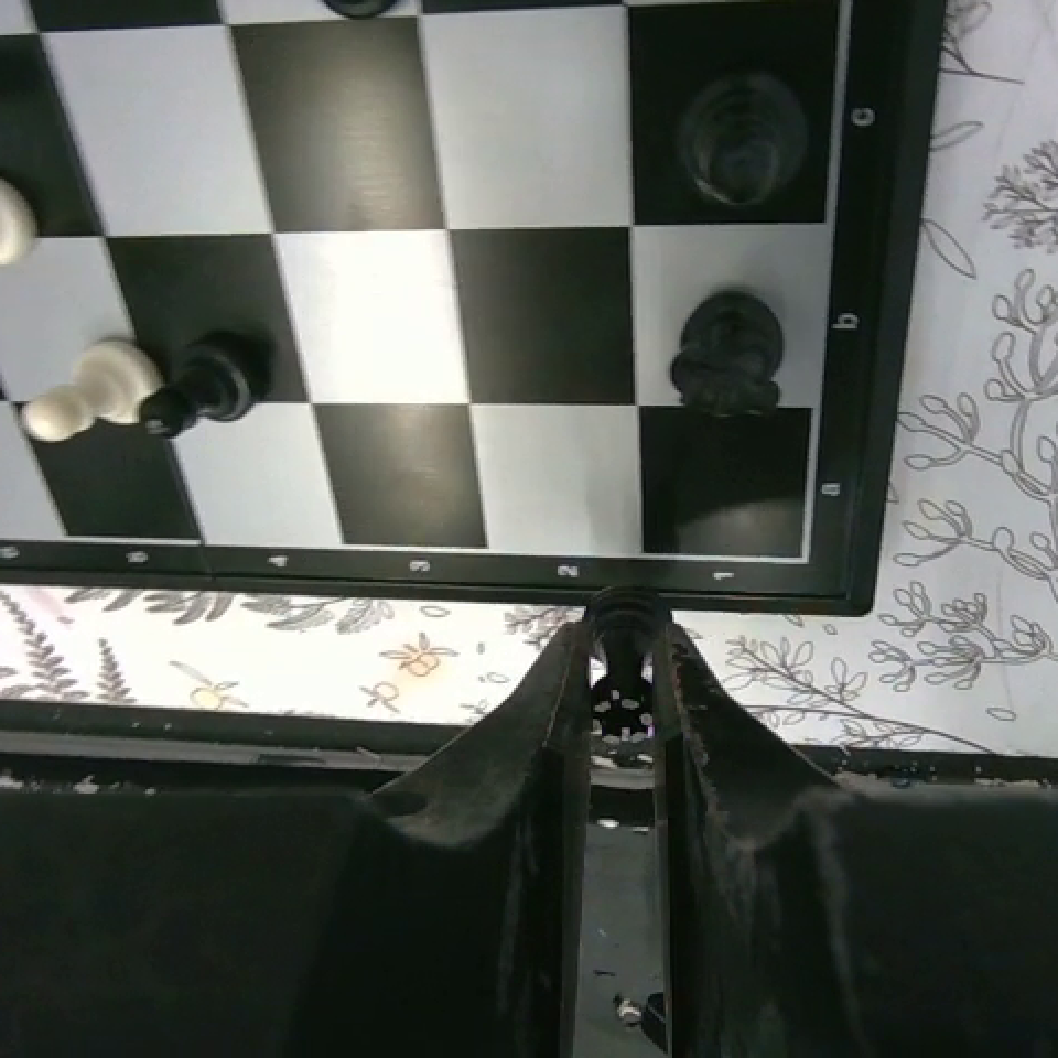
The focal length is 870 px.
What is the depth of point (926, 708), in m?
0.206
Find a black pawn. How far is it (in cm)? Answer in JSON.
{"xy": [219, 384], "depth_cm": 15.7}
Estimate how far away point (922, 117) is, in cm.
13.1
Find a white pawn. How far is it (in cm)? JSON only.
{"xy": [113, 380], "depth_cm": 15.9}
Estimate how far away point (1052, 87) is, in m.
0.141
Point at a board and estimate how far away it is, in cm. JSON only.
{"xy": [435, 199], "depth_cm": 14.4}
